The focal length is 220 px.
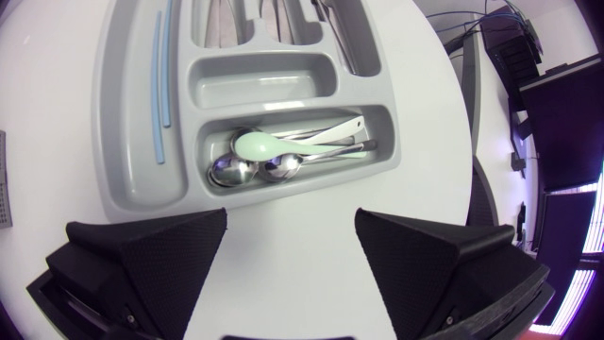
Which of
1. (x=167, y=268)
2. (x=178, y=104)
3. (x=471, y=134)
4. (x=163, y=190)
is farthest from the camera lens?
(x=471, y=134)

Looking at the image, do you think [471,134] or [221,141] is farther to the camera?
[471,134]

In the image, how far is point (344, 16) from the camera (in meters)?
0.23

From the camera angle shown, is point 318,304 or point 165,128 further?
point 318,304

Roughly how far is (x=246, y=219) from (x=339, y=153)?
11.1cm

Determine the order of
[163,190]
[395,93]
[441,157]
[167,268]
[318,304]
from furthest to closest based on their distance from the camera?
[441,157] > [395,93] > [318,304] > [163,190] > [167,268]

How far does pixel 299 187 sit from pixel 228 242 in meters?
0.08

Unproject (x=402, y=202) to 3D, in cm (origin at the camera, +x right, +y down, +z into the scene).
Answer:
(14.0, 5.6, 24.7)

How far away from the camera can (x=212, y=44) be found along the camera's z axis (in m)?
0.19

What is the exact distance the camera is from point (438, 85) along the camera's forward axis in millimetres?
300

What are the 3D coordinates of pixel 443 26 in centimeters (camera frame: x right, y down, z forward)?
(67.9, -59.9, 65.6)

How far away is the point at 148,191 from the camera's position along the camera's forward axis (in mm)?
161

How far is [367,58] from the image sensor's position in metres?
0.21

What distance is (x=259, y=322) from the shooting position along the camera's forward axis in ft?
0.59

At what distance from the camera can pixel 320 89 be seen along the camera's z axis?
8.00 inches

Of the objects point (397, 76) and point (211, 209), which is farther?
point (397, 76)

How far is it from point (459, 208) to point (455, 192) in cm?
3.7

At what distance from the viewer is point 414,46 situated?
11.41 inches

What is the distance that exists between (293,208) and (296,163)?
0.04m

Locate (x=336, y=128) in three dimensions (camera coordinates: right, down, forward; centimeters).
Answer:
(4.4, -3.0, 21.3)

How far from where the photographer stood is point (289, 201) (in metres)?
0.20

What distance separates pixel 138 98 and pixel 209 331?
251mm

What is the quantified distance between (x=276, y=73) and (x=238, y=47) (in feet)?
0.17
